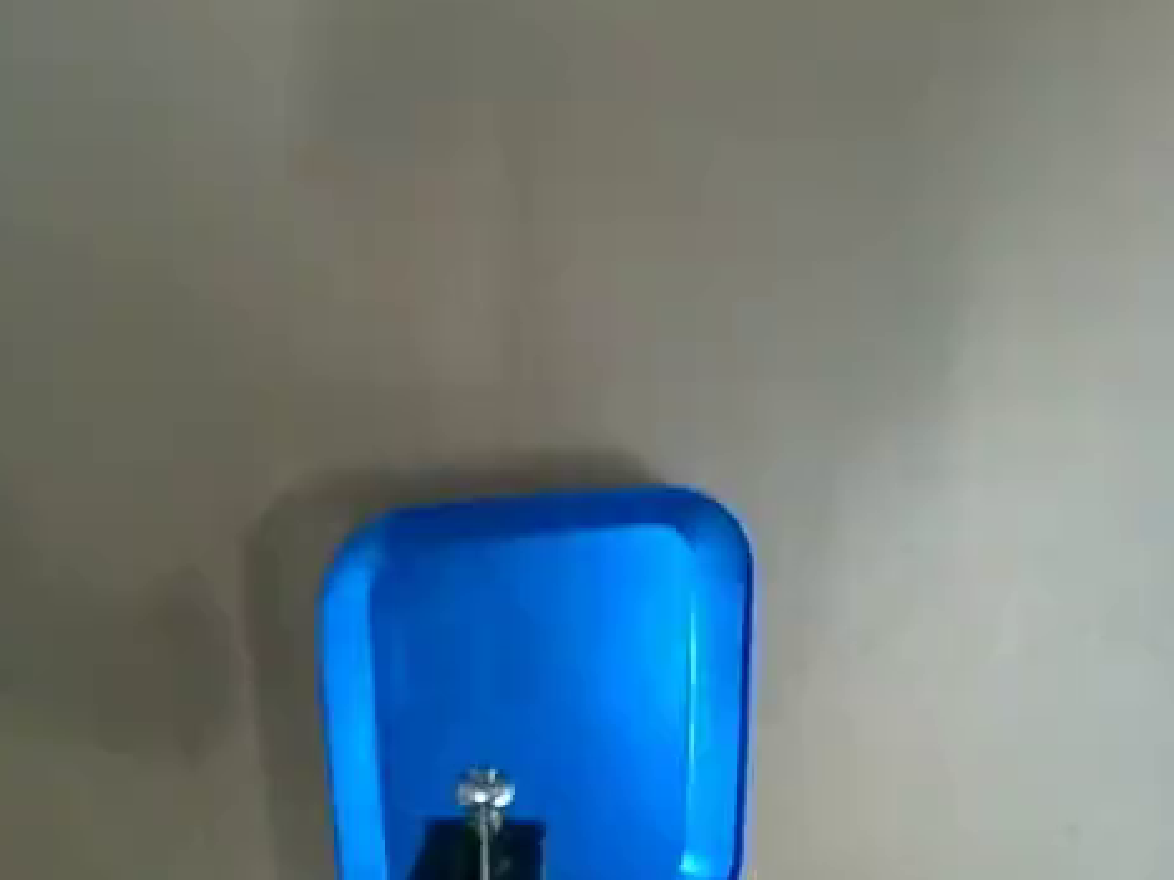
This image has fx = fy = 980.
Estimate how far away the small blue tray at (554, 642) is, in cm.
21.0
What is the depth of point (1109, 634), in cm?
25.5
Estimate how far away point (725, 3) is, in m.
0.187
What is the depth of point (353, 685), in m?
0.184
